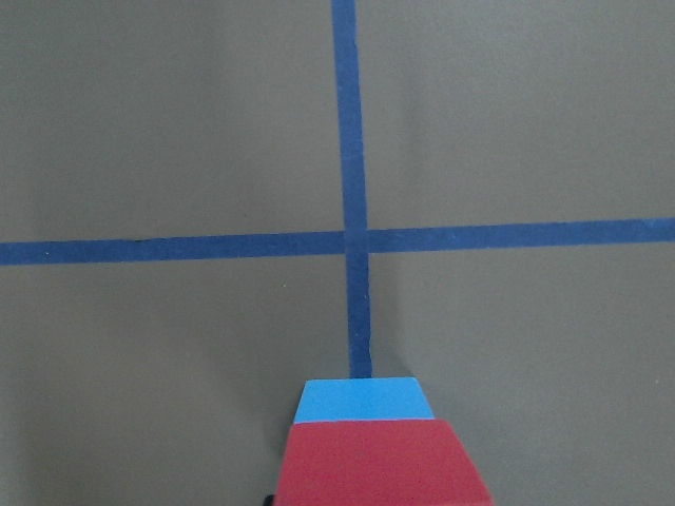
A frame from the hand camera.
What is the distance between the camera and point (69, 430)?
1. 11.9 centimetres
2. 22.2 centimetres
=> 2.
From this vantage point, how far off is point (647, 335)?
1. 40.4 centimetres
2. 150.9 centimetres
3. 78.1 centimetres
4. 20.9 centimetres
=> 4.
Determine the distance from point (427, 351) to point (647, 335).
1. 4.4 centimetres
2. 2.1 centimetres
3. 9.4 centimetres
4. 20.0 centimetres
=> 3.
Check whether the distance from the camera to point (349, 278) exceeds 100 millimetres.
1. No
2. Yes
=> 2.
